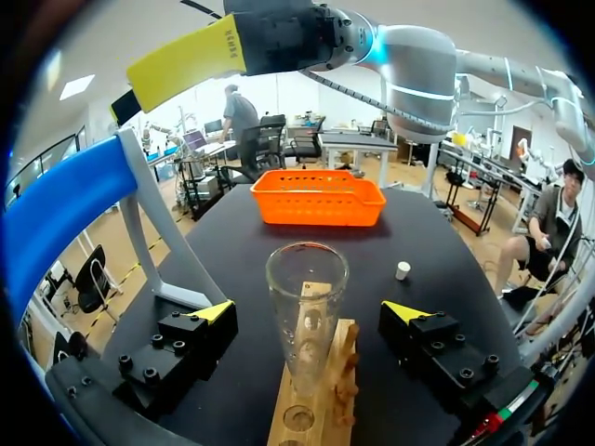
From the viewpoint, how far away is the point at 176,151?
2.26 metres

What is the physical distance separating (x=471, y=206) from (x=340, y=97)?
3.84 metres

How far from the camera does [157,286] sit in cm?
26.1

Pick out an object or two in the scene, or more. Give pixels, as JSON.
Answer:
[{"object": "glass tube", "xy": [306, 317]}]

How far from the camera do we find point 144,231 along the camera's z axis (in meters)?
1.86

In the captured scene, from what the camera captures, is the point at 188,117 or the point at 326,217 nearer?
the point at 326,217

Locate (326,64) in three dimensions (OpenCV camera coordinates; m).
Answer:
(0.022, -0.185, 0.158)

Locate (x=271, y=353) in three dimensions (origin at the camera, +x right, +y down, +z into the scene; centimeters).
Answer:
(-4.5, 15.3, 21.3)

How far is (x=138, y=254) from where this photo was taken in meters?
0.21

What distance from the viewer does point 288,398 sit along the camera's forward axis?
10.6cm

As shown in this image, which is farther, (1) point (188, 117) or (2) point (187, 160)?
(1) point (188, 117)

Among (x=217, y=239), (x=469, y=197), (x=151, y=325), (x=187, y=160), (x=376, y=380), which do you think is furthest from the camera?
(x=469, y=197)

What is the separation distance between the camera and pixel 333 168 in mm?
1763

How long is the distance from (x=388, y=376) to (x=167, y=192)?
3.90 meters

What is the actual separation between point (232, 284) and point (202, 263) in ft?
0.32

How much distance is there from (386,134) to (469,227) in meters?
3.20

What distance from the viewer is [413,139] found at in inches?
9.08

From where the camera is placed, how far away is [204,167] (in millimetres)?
2828
